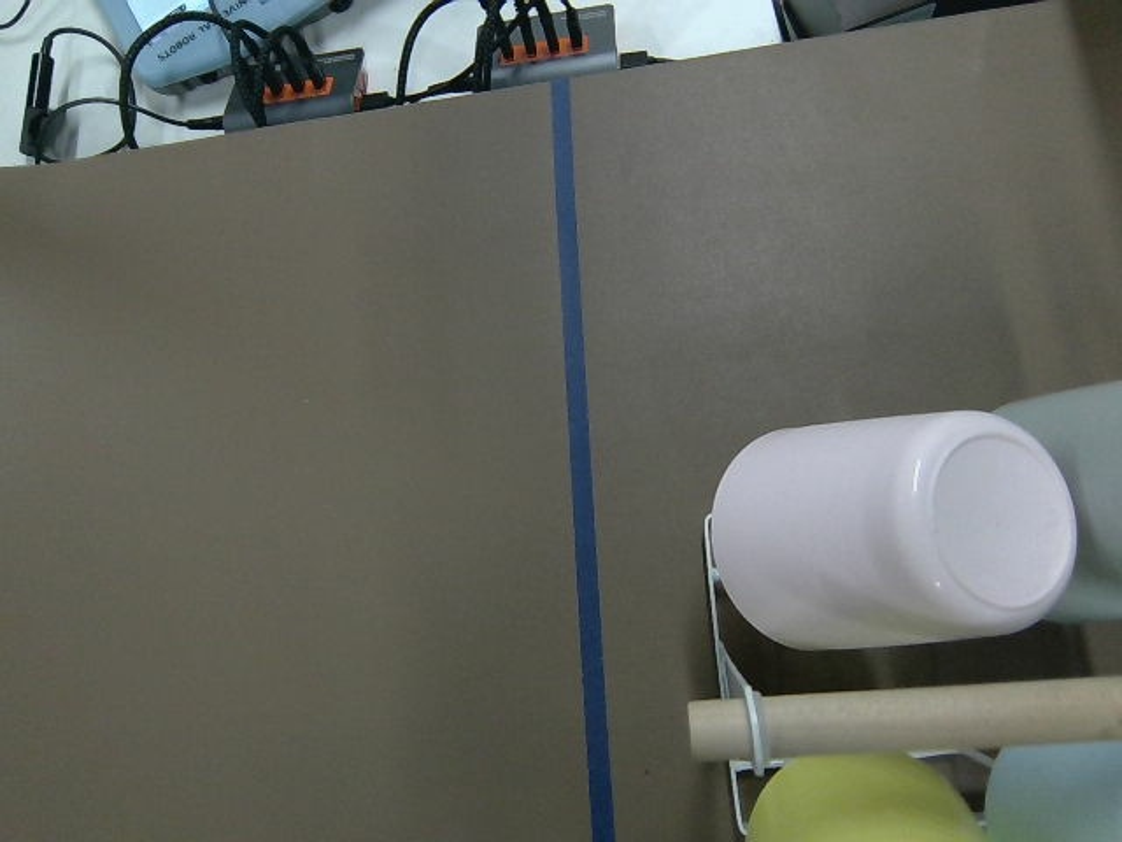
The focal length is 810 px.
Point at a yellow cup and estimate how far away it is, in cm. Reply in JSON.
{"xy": [854, 797], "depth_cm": 22.7}
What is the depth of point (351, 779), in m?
0.37
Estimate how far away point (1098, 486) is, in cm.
20.9
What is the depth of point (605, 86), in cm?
42.3
